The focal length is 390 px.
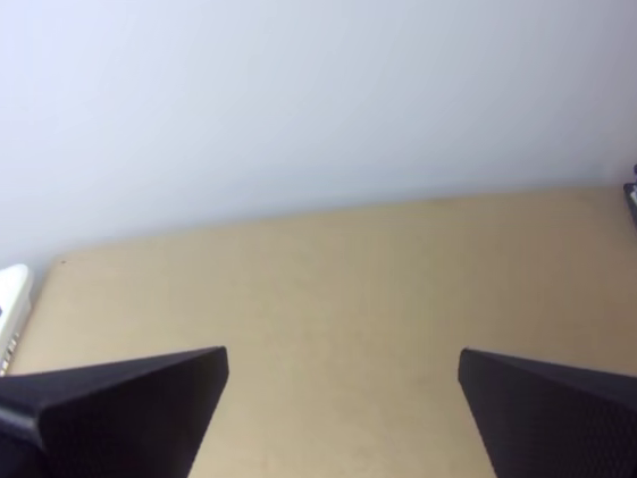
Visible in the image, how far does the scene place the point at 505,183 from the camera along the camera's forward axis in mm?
691

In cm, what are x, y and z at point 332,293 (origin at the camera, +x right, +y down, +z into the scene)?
(1.5, 5.9, 42.2)

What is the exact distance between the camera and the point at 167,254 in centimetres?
49.5

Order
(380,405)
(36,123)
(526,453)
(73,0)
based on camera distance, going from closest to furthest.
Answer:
(526,453), (380,405), (73,0), (36,123)

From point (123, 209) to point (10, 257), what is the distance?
0.953 ft

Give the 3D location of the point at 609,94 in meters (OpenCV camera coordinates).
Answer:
(0.583, -0.306, 0.597)

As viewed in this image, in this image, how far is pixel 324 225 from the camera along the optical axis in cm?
54.3

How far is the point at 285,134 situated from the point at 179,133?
0.162 m

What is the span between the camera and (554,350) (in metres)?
0.333

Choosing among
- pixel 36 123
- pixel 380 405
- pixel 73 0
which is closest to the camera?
pixel 380 405

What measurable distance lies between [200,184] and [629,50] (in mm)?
872

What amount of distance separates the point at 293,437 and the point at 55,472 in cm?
26.8

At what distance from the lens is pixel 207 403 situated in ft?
0.304

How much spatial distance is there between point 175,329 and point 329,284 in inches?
6.94

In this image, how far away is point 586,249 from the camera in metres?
0.479

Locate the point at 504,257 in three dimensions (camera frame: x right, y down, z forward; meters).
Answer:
(0.241, 0.022, 0.469)

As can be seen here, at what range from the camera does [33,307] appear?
16.08 inches

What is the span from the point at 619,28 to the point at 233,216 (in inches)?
32.69

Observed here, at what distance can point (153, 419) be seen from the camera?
0.068m

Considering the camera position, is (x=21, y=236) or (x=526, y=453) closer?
(x=526, y=453)

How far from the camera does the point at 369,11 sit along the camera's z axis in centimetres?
49.2

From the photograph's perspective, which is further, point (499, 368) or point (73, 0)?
point (73, 0)

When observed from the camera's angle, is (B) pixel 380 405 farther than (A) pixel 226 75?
No
